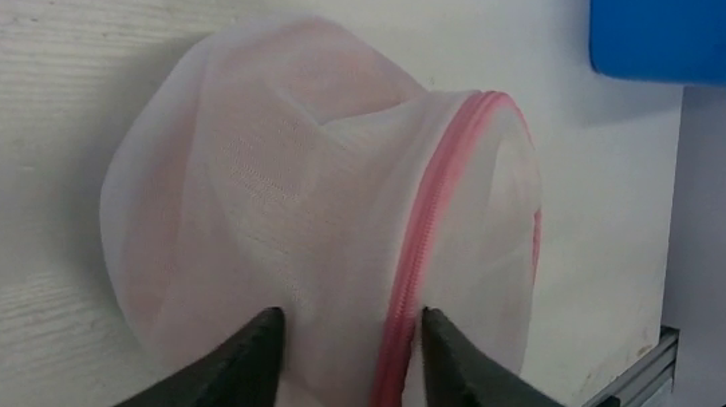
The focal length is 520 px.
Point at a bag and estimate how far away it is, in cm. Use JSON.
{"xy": [291, 174], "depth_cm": 15.1}
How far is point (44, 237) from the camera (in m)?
0.20
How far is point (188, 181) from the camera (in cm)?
16.8
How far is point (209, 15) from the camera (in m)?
0.23
